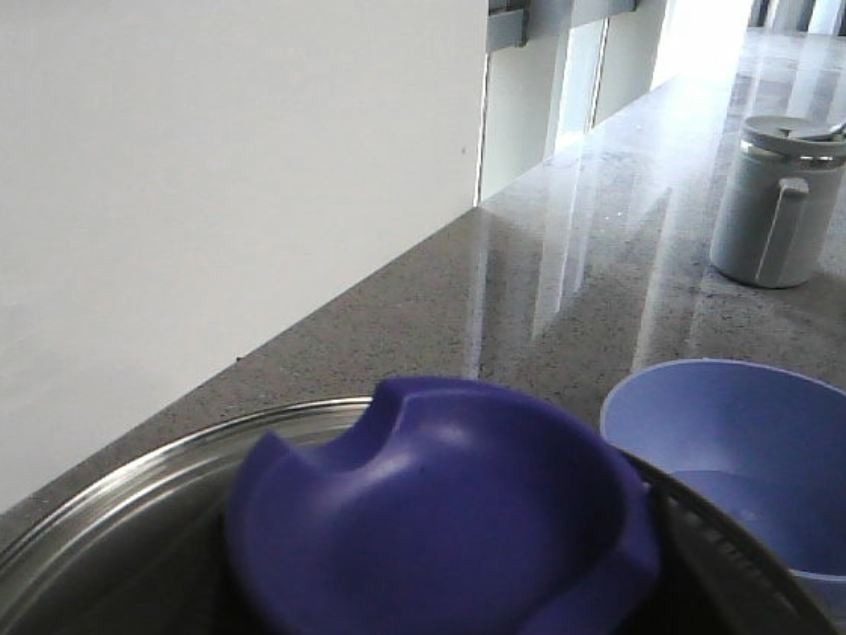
Which half, bottom or top, does the lighter blue bowl at (813, 468) occupy after the frame is given a three-quarter turn anticlockwise? Return JSON.
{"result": "bottom"}
To lose sight of the grey canister at (789, 159) as quickly as possible by panning, which way should the camera go, right or left? Return JSON.
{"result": "left"}
Between saying the lighter blue bowl at (813, 468) is on the photo's right and saying it is on the photo's left, which is accurate, the first or the second? Return JSON.
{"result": "the first"}
